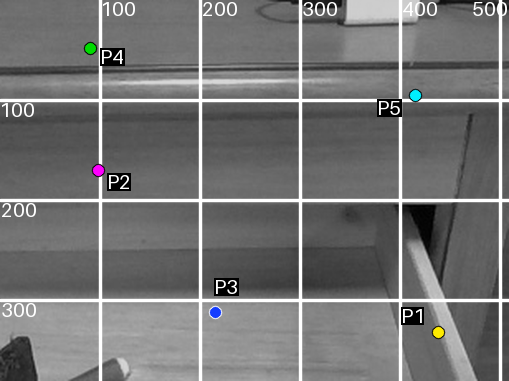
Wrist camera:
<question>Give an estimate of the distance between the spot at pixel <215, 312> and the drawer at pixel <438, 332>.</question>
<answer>approximately 16.9 cm</answer>
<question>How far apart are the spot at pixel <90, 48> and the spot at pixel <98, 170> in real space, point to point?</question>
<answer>approximately 7.1 cm</answer>
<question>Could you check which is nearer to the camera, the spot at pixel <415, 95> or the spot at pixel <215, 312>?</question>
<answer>the spot at pixel <415, 95></answer>
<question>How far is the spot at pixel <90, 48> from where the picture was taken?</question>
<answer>approximately 37.9 cm</answer>
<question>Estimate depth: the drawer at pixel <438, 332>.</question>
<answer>approximately 36.7 cm</answer>
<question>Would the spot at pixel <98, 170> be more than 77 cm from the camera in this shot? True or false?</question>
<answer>false</answer>
